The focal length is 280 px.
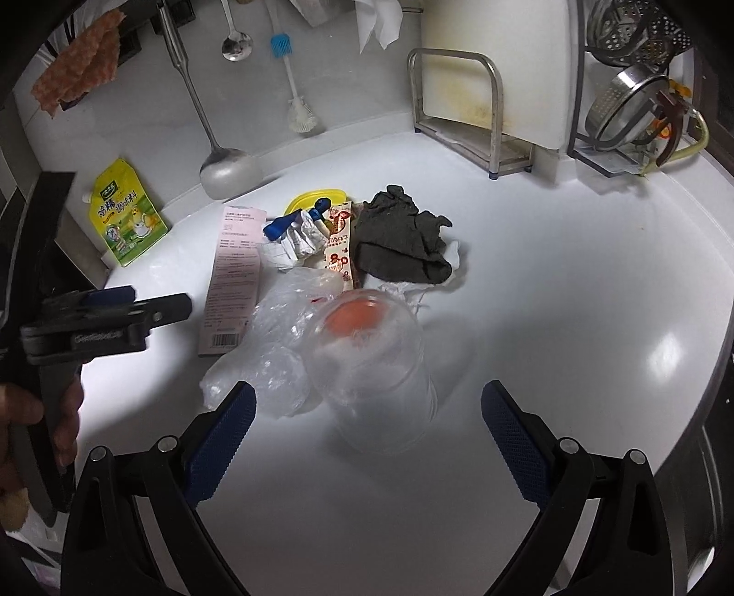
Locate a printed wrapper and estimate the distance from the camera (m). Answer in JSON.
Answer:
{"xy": [340, 243], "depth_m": 0.226}

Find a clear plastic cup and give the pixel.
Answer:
(376,381)

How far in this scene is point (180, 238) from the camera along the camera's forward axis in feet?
1.207

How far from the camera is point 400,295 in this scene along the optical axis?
0.692 ft

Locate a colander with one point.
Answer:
[642, 96]

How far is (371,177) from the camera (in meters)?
0.353

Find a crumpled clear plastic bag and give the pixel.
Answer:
(280,349)

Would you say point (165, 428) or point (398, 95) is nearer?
point (165, 428)

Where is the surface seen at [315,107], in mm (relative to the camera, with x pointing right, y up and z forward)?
(-87, 332, 362)

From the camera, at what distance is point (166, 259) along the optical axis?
0.342m

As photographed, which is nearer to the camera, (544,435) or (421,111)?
(544,435)

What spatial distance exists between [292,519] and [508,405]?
15.4cm

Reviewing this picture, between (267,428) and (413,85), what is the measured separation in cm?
51.9

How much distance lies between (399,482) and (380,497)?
1.6cm

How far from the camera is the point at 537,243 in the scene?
242mm

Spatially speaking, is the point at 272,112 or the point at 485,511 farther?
the point at 272,112

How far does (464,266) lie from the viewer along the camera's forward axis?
0.239m

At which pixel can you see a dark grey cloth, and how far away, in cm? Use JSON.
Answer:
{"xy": [399, 239], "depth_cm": 20.7}

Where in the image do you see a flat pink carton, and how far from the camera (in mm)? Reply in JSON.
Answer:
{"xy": [234, 284], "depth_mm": 262}

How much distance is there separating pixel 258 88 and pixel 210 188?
176 mm

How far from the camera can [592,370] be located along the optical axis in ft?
0.536

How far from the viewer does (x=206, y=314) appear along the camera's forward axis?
23.9 centimetres

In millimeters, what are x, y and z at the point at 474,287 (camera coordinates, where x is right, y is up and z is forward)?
(88, 21, 224)
